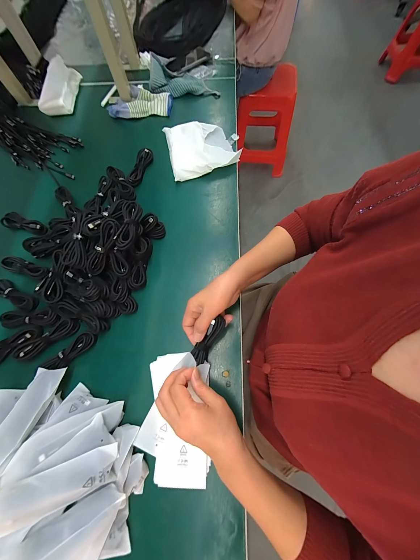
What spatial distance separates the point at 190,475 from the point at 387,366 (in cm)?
31.0

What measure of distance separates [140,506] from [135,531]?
0.028m

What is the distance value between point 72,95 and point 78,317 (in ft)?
2.316

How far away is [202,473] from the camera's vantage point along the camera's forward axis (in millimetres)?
306

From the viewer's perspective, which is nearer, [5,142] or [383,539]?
[383,539]

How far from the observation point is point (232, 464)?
0.822ft

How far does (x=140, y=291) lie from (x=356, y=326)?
1.194 ft

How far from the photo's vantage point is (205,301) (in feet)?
1.047

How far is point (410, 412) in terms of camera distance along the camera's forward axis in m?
0.142

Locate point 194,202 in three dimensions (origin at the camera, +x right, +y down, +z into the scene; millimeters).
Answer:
(-38, -190, 499)

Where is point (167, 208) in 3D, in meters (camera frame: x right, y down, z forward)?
(-0.103, -0.175, 0.499)

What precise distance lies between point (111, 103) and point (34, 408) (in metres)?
0.792

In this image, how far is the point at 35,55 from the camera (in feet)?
2.134

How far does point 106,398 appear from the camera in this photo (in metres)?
0.355

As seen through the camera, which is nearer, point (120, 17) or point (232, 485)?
point (232, 485)

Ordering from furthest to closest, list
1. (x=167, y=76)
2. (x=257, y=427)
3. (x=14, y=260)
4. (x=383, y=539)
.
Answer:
(x=167, y=76), (x=14, y=260), (x=257, y=427), (x=383, y=539)

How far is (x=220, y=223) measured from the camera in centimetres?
47.1

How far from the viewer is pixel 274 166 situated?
149.1cm

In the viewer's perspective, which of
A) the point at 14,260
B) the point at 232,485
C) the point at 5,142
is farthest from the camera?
the point at 5,142

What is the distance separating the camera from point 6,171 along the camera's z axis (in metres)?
0.560

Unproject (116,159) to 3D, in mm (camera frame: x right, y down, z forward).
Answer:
(-305, -391, 666)

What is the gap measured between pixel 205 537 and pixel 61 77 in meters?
1.104

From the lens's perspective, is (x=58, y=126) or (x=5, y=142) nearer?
(x=5, y=142)
